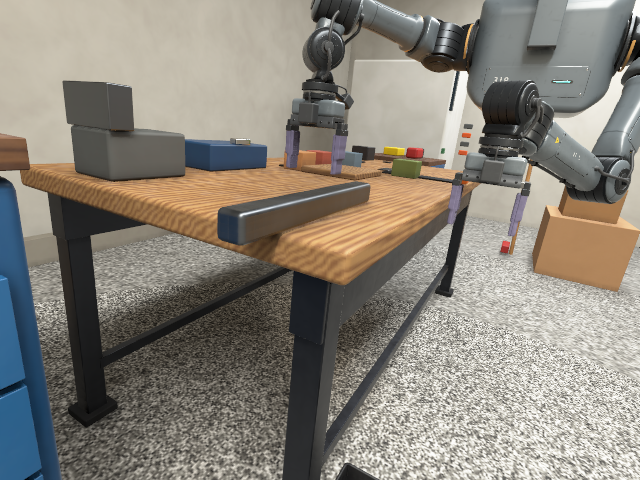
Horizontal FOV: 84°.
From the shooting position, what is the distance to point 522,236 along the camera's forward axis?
4.40 meters

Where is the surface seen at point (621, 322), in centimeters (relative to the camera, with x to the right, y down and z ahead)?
(199.1, 54.5, 233.0)

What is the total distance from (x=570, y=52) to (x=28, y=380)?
4.085 feet

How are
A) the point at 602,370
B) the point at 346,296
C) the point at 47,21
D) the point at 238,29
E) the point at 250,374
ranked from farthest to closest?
the point at 238,29
the point at 47,21
the point at 602,370
the point at 250,374
the point at 346,296

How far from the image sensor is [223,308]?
2007mm

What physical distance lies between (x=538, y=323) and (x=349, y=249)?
219.1 cm

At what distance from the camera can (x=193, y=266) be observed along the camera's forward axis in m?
2.53

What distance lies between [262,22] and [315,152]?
3147 mm

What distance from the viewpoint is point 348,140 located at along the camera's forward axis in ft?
14.41

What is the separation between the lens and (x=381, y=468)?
1.14 meters

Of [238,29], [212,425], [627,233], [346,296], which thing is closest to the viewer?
[346,296]

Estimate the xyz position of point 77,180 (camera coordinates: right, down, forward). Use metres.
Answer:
(-0.575, -0.141, 0.837)

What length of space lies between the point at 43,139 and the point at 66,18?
2.627 ft

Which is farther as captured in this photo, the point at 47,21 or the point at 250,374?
the point at 47,21

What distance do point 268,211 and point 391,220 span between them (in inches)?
12.28

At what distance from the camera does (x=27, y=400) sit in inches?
19.96

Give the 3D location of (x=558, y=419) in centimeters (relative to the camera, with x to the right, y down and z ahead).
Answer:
(96.0, 72.3, 142.1)

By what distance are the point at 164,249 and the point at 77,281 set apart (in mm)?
1814

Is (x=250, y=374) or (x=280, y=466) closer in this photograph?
(x=280, y=466)

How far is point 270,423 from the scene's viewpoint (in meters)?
1.26

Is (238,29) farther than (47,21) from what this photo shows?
Yes

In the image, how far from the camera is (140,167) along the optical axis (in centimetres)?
88.6

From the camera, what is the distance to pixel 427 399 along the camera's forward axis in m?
1.46
